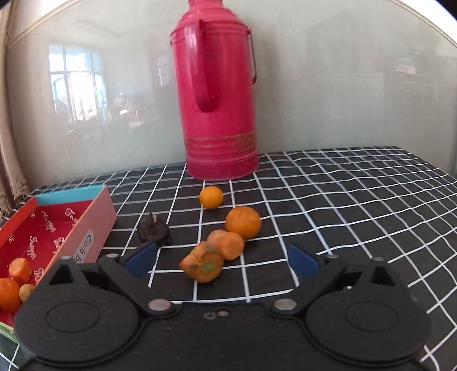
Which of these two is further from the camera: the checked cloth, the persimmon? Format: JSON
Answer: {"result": "checked cloth"}
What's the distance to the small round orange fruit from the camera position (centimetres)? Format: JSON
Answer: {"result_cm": 28.4}
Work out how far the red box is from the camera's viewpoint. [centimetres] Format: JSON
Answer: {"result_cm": 22.0}
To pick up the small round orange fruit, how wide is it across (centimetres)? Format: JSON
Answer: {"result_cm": 3.4}
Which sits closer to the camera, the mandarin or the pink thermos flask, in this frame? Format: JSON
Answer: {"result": "mandarin"}
